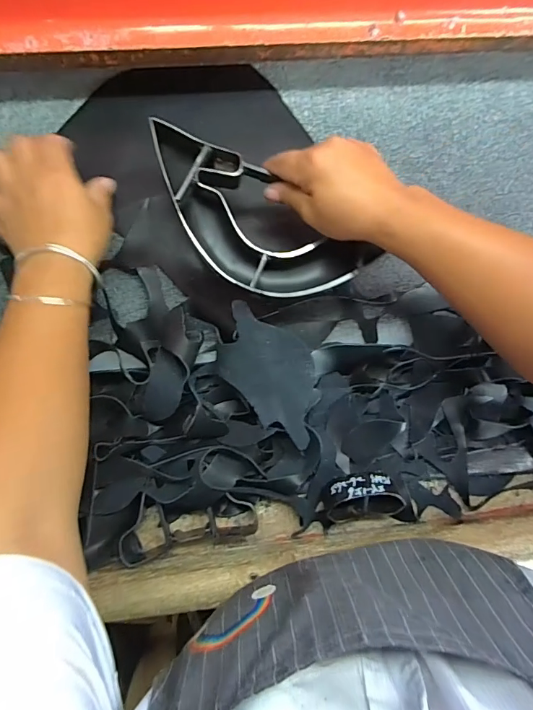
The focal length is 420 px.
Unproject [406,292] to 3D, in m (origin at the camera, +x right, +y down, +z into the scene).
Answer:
(0.152, -0.068, 0.460)

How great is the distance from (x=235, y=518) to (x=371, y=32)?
0.505 metres

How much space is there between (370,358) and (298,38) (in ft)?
1.063

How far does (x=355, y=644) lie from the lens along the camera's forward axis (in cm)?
19.6

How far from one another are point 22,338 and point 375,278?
343mm

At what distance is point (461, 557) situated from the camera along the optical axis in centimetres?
27.8

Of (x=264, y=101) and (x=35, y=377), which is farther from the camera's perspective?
(x=264, y=101)

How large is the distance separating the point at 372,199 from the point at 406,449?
265mm

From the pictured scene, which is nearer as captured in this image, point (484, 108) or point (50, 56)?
point (50, 56)

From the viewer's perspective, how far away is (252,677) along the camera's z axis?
8.10 inches

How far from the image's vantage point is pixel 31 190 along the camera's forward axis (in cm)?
34.8

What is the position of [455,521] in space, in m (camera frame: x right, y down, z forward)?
(0.198, 0.174, 0.443)

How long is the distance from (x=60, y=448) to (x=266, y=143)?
0.361m

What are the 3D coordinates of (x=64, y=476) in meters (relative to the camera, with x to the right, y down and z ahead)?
(-0.149, 0.090, 0.311)

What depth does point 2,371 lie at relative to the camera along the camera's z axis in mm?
304

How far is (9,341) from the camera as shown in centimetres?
31.3

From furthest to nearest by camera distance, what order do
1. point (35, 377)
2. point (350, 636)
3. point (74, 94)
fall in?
1. point (74, 94)
2. point (35, 377)
3. point (350, 636)

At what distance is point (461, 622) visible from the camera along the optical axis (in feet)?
0.739

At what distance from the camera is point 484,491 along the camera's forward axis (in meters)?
0.459

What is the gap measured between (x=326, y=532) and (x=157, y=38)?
0.513 metres

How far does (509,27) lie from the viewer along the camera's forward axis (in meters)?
0.422

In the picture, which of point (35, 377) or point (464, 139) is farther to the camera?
point (464, 139)

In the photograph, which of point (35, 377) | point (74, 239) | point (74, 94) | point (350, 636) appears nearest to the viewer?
point (350, 636)
